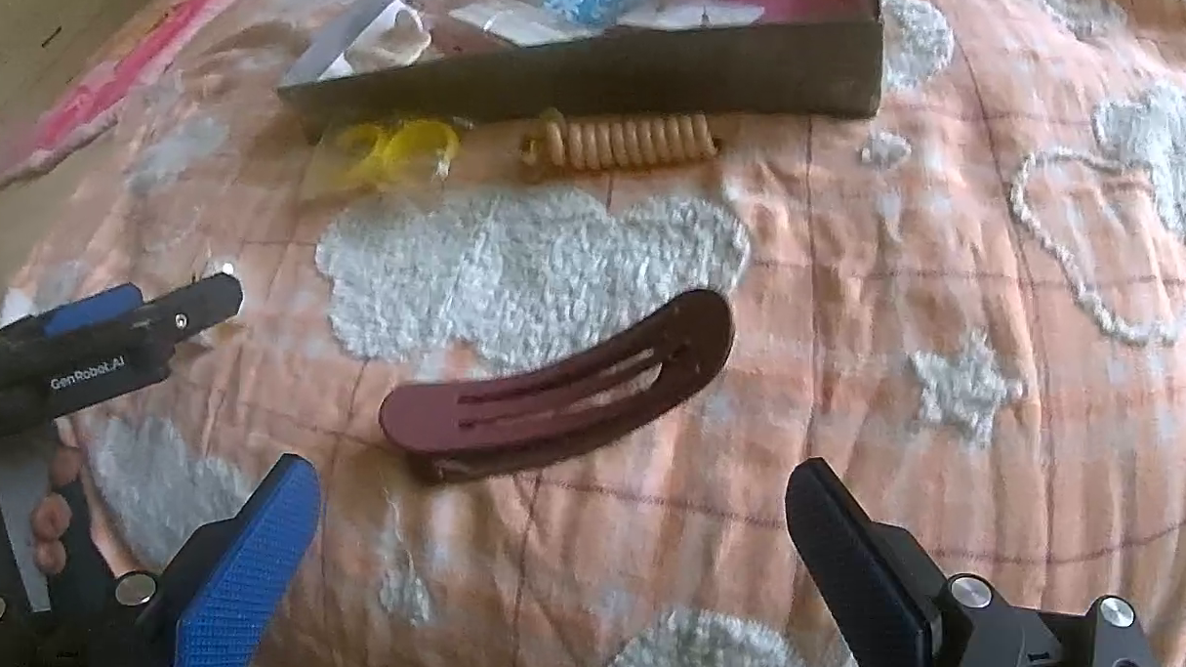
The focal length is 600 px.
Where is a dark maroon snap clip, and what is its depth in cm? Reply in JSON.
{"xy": [558, 388], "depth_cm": 17.8}
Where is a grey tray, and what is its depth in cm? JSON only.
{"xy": [754, 70], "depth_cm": 20.4}
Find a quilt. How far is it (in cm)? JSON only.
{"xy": [1046, 344], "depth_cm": 13.3}
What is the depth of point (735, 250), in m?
0.192
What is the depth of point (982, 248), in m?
0.157
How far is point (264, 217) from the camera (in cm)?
28.9
